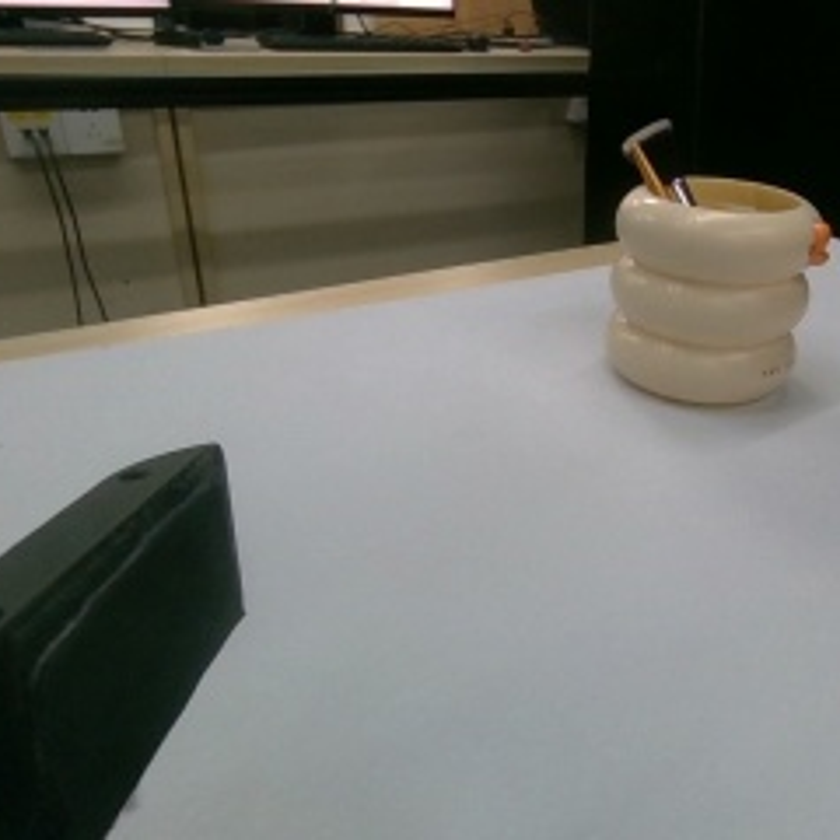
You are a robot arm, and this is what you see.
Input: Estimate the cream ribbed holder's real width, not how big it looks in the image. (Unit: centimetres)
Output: 9.4 cm
